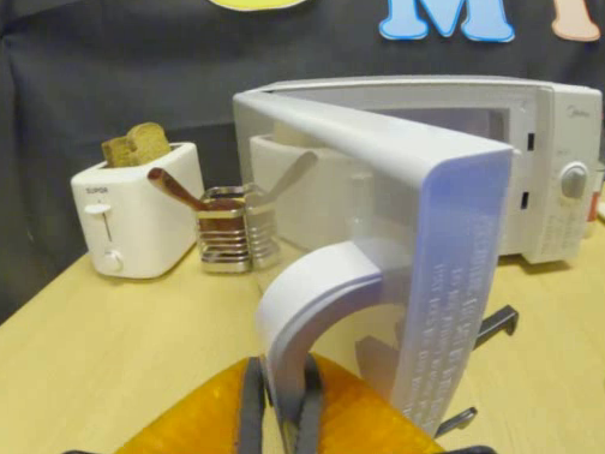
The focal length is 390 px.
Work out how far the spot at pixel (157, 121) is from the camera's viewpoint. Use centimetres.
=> Around 75.5 cm.
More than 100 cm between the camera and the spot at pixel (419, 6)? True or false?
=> false
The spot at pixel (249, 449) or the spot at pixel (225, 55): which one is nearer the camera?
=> The spot at pixel (249, 449) is nearer.
